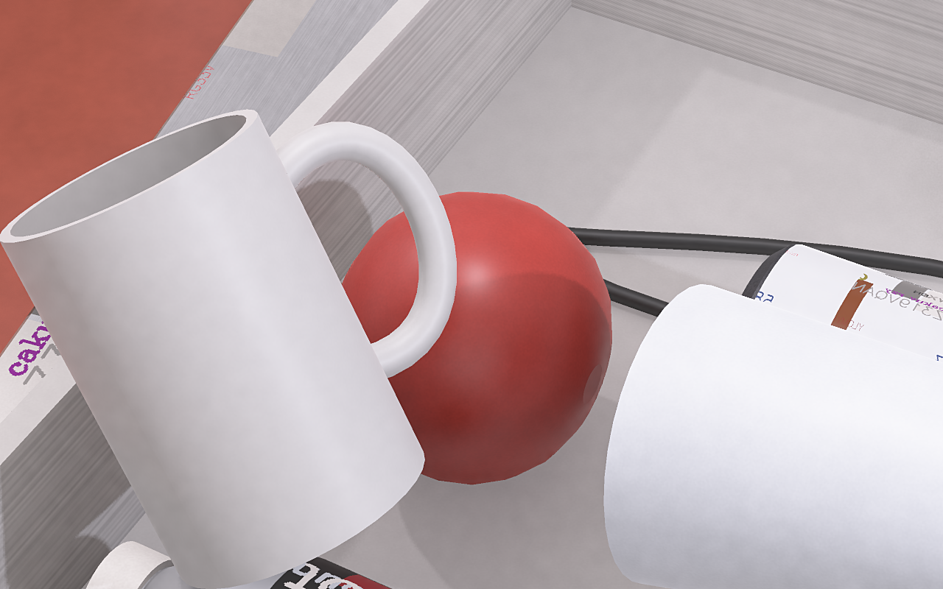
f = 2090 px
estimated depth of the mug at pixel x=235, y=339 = 486 mm.
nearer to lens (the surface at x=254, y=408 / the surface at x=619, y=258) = The surface at x=254, y=408.
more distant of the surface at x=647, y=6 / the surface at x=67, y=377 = The surface at x=647, y=6.
